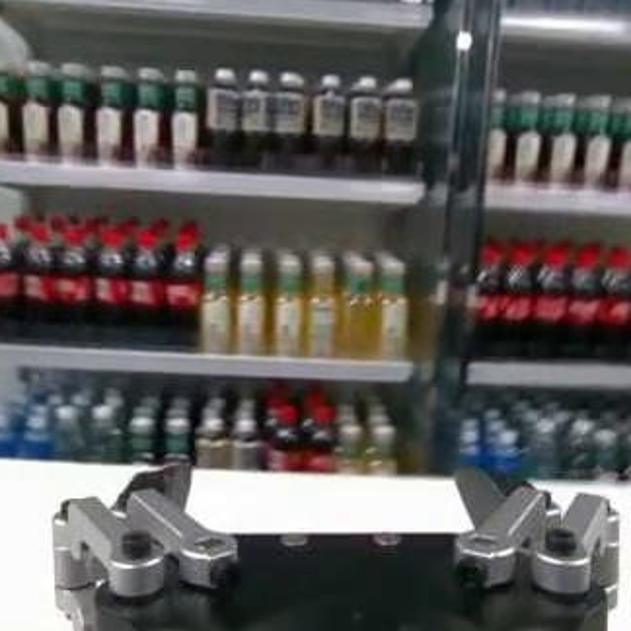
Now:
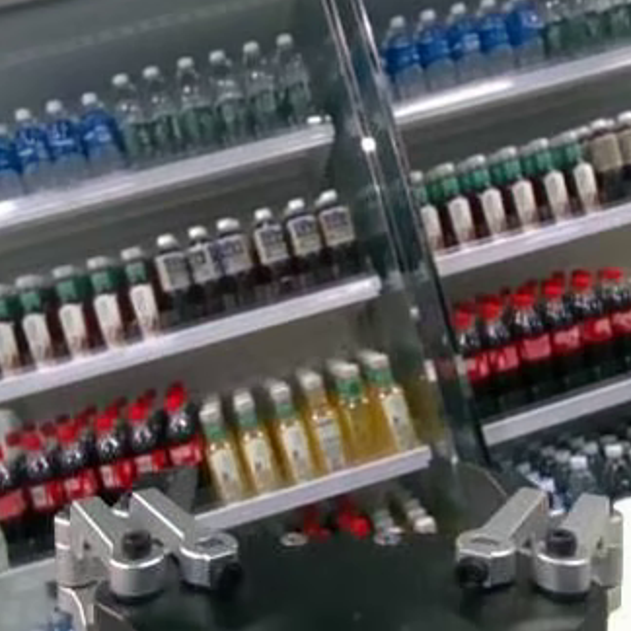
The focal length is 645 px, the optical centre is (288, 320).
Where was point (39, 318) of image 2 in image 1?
[77, 112]
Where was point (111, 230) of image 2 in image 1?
[173, 44]
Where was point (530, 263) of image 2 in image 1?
[575, 224]
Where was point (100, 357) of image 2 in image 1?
[126, 171]
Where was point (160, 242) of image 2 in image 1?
[219, 74]
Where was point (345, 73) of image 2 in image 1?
out of view
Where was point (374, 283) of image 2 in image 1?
[418, 190]
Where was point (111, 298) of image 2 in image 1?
[153, 116]
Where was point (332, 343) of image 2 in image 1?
[354, 235]
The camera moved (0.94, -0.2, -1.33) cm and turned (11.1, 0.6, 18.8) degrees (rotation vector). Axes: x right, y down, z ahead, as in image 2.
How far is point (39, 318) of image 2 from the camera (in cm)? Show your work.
Match in image 1: (77, 112)
Lens distortion: small
With the camera's turn undone = (77, 112) rotated by (-11.1, -0.6, -18.8) degrees = (42, 317)
Disparity in x = 42 - 39 = 3 px, too small to triangulate
Depth: about 127.4 cm
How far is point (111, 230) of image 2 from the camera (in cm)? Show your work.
Match in image 1: (173, 44)
Lens distortion: small
With the camera's turn undone = (173, 44) rotated by (-11.1, -0.6, -18.8) degrees = (114, 229)
Disparity in x = 114 - 111 = 3 px, too small to triangulate
Depth: about 156.8 cm
